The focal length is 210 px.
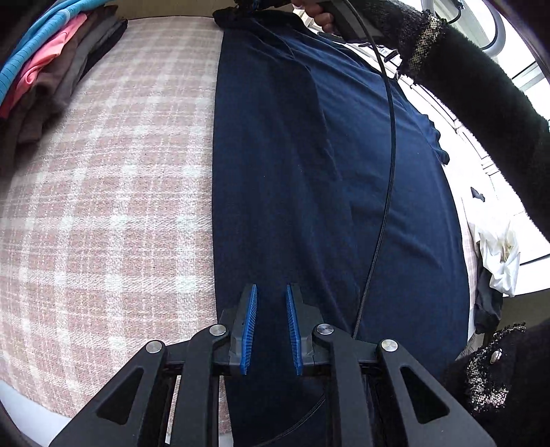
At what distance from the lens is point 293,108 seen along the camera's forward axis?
0.20 meters

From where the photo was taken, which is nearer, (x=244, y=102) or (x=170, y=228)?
(x=170, y=228)

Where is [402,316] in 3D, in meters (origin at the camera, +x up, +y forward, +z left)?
(-0.088, 0.176, -0.134)

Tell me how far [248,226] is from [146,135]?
11.6cm

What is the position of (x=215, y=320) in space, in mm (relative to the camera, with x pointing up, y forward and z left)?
(-58, 126, 37)

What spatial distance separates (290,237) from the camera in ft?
0.51

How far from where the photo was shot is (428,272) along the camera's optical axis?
20.3 cm

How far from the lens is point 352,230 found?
0.18m

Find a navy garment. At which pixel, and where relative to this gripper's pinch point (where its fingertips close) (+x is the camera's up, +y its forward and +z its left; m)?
(309, 179), offset (0.079, 0.047, -0.032)

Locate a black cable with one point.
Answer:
(392,171)

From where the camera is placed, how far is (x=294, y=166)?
176 mm

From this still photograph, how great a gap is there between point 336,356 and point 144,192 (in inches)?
5.94

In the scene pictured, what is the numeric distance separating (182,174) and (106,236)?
7.3 centimetres

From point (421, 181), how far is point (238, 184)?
0.865 feet

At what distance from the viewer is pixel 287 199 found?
16.3 centimetres

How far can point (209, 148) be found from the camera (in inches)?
6.25

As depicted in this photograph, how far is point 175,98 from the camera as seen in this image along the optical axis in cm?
15.9

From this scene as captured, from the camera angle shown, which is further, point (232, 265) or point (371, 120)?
point (371, 120)

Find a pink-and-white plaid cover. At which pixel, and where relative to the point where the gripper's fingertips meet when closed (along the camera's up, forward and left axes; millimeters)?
(102, 206), offset (53, -15, 122)

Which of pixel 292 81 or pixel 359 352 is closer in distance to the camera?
pixel 359 352
